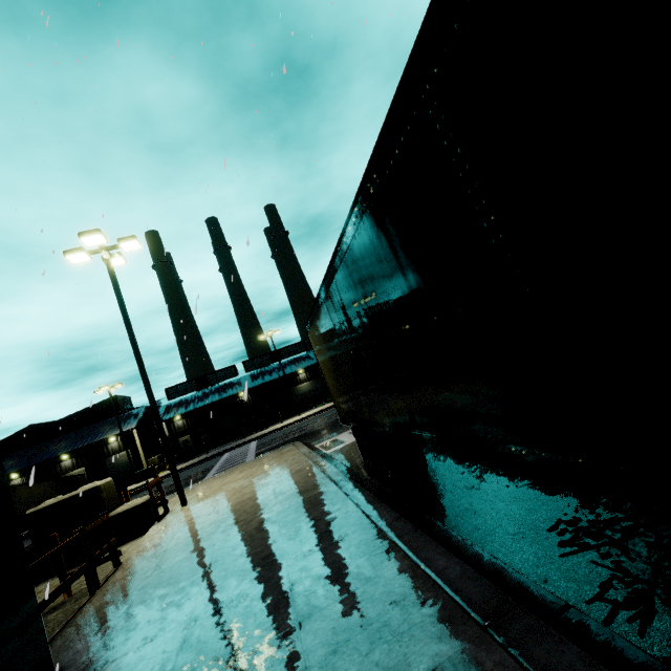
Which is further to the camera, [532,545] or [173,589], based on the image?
[173,589]

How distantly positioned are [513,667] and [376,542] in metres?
2.21

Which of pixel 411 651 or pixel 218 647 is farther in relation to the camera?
pixel 218 647

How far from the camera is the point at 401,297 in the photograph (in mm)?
3443

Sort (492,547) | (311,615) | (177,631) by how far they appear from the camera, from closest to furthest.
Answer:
(311,615), (492,547), (177,631)

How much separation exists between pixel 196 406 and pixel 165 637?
43.4 m

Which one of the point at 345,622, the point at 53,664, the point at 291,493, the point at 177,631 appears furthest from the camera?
the point at 291,493

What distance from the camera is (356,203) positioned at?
3.76 m

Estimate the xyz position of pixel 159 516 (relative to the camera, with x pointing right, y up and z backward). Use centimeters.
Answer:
(-548, -564, -1047)

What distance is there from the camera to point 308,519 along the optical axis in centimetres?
574

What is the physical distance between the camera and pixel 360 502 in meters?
5.51

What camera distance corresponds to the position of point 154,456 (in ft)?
124

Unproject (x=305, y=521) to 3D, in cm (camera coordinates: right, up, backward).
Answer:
(-51, -317, -571)

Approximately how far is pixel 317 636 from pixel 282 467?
8798 mm

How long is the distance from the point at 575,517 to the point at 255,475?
1031 cm

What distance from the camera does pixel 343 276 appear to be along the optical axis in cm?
491

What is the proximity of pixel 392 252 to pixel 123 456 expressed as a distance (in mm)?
48050

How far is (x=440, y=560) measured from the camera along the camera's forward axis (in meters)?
3.27

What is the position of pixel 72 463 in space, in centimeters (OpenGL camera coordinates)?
(-3060, -1497, -3909)

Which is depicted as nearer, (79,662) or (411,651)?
(411,651)

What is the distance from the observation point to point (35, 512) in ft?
31.8

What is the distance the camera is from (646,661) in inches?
78.1

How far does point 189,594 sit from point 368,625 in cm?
321
